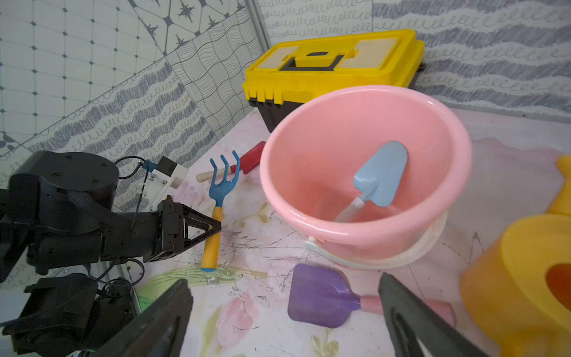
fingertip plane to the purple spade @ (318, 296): 5.1 inches.
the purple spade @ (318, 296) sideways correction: 2.0 inches to the right.
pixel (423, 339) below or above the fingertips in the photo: Below.
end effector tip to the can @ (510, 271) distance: 8.1 inches.
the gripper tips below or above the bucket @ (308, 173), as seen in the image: Below.
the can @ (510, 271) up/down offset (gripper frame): 2.2 inches down.
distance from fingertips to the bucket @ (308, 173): 10.6 inches.
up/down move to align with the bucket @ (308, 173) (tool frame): 2.7 inches down.
